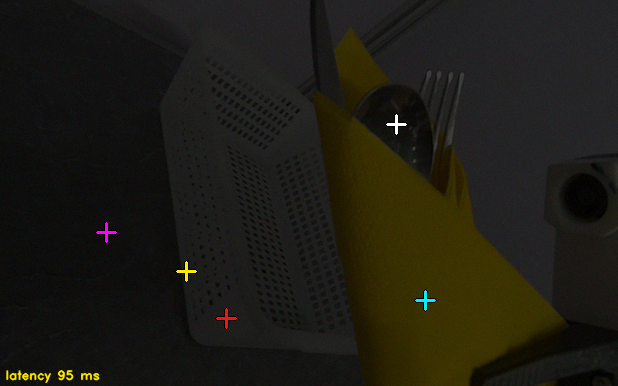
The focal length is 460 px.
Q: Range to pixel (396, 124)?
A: I'd estimate 146 mm.
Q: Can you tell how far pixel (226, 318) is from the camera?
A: Approximately 385 mm.
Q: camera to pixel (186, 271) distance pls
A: Depth: 440 mm.
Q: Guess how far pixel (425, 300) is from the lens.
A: Roughly 141 mm from the viewpoint.
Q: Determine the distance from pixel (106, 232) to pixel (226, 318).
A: Around 127 mm, point to point.
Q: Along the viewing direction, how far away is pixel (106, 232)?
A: 409 mm, roughly.
